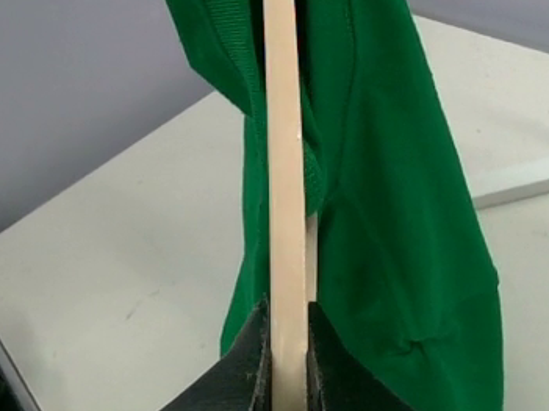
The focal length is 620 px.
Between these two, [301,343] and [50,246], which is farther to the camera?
[50,246]

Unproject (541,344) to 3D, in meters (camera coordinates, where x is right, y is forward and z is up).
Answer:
(0.216, 0.484, -0.113)

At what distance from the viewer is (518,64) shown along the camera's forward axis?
75.8cm

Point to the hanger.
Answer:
(280, 77)

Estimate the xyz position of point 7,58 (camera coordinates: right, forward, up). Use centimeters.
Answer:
(-32.2, 75.6, 17.7)

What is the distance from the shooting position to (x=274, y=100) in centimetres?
12.7

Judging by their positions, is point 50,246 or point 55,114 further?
point 55,114

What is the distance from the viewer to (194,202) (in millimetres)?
731

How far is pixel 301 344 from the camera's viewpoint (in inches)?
4.40

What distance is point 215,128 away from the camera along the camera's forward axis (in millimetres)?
830

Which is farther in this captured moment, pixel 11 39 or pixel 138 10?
pixel 138 10

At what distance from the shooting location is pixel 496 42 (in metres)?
0.80

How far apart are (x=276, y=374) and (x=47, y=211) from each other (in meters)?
0.75

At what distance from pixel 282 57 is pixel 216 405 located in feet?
0.25

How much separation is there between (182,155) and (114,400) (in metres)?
0.35

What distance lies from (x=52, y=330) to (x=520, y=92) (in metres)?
0.59

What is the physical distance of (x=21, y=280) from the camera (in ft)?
2.33

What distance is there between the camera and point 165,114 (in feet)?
3.04
